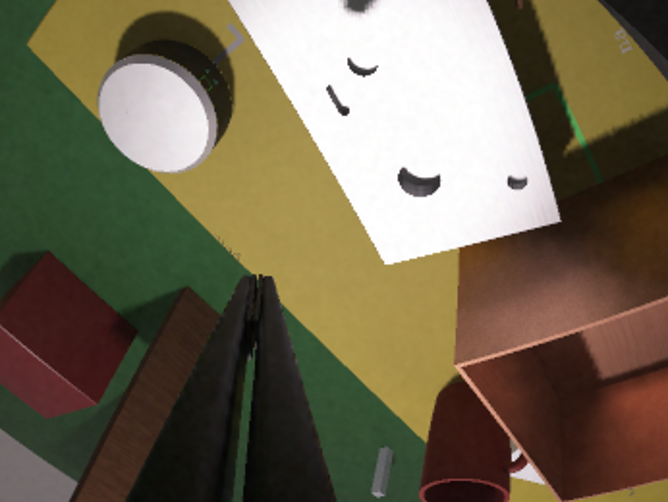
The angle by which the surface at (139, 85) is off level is 0°.
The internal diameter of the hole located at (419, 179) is 0.9 inches.
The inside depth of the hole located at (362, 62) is 0.2 inches.
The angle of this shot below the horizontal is 47°.
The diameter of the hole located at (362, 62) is 0.6 inches.
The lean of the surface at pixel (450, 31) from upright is 90°.
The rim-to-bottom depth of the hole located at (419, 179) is 0.5 inches.
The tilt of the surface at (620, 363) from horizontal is 0°.
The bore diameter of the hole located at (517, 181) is 0.5 inches.
